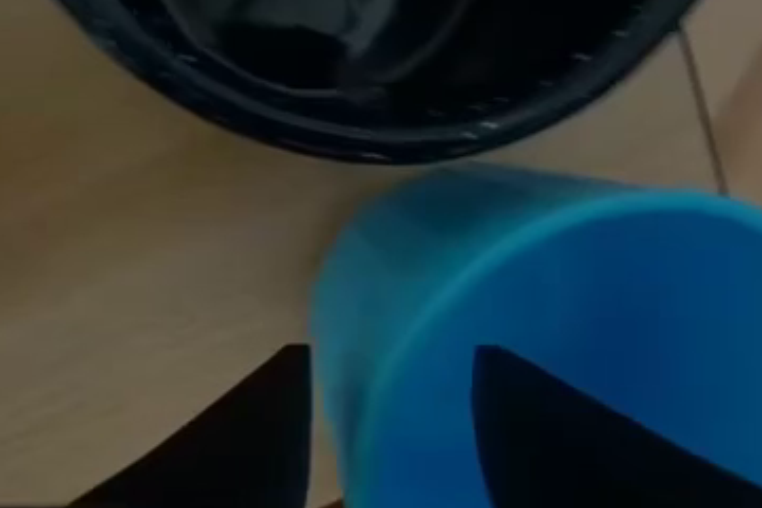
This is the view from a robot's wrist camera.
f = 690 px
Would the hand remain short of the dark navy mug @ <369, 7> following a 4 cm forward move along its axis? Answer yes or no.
yes
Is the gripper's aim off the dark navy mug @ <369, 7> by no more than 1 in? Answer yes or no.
no
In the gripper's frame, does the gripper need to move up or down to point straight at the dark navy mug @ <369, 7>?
up
